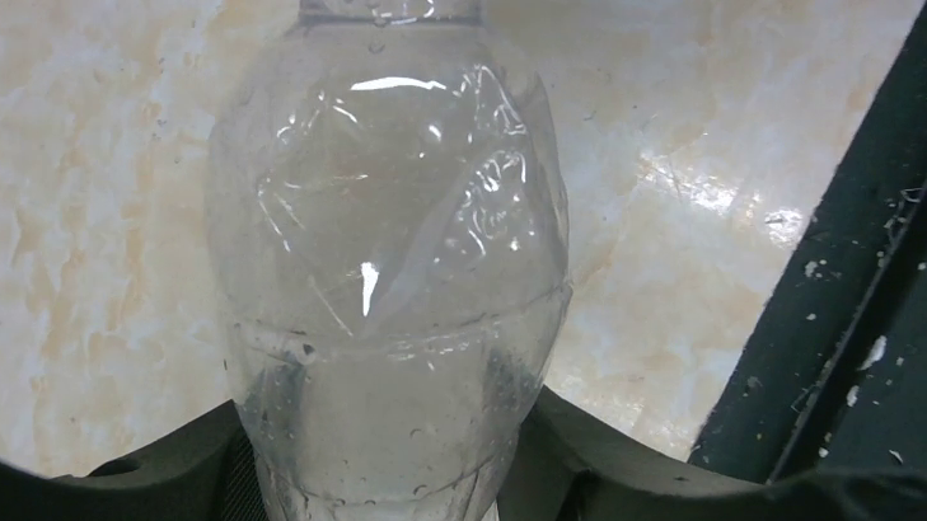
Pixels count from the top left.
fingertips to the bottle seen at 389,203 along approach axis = 97 mm.
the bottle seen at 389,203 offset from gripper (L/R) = 3 mm to the left.
